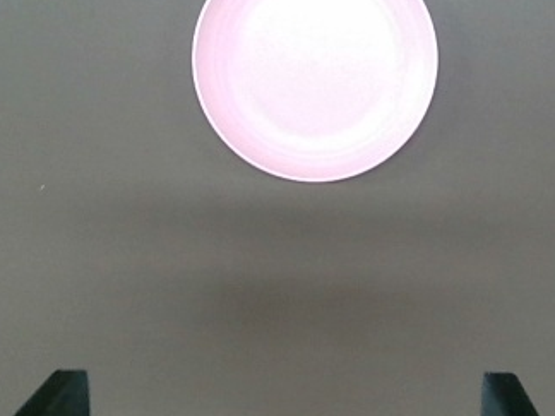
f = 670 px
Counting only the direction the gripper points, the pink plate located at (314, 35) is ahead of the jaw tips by 40.0 cm.
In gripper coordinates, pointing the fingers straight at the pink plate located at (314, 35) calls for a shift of 0.3 cm to the left and 11.1 cm up.
